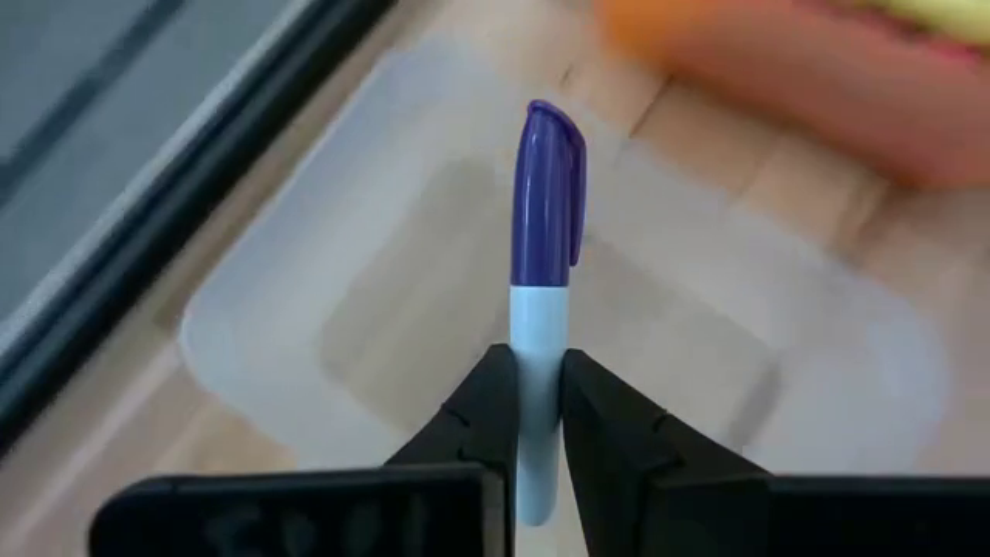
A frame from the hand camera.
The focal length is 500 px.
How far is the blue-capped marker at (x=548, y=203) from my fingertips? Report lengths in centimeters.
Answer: It measures 3.6 cm.
